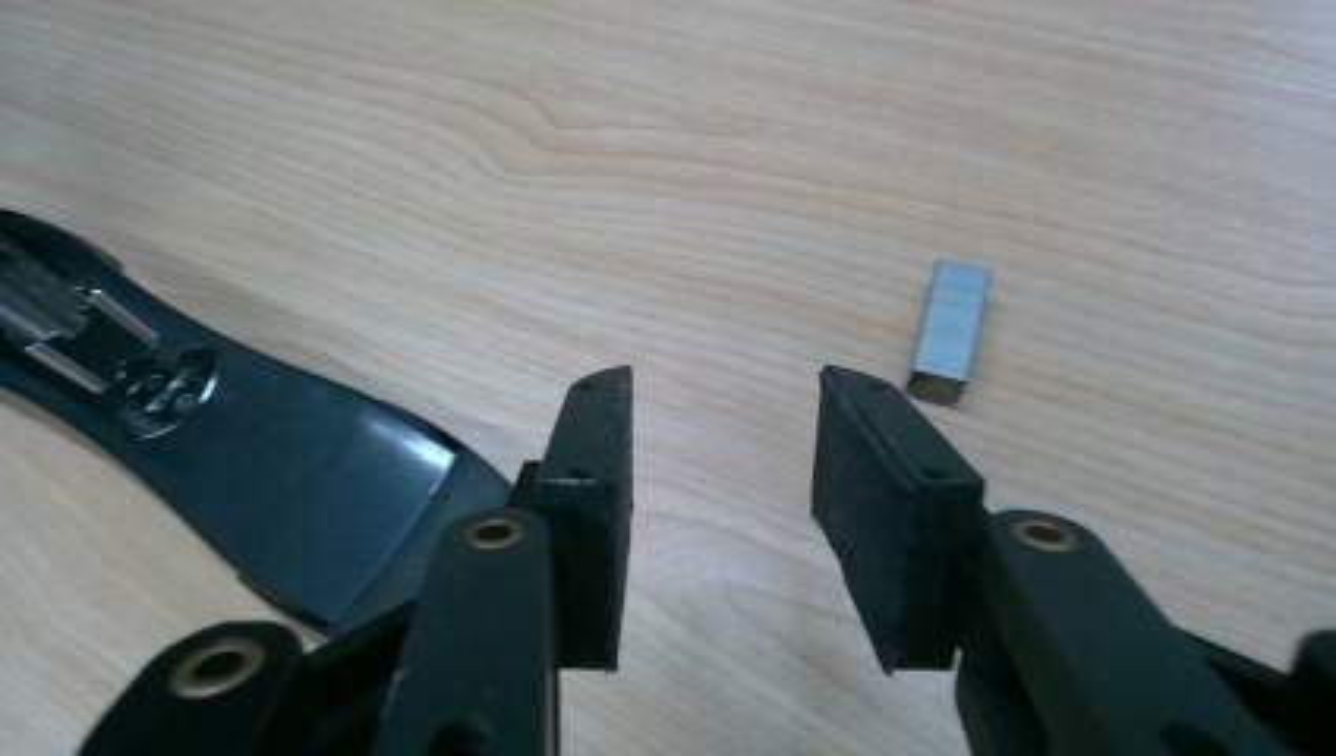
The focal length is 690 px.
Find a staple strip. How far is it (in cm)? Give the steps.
Position in the image: (953, 329)
Edge pixels: (922, 325), (977, 338)
Apparent span = sqrt((977 - 922)**2 + (338 - 325)**2) = 57 px
Actual span ~ 1.3 cm
Depth = focal length * actual span / apparent span = 690 * 1.3 / 57 = 15.7 cm
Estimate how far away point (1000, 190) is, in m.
0.19
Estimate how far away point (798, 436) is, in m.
0.16
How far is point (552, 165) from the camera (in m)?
0.23
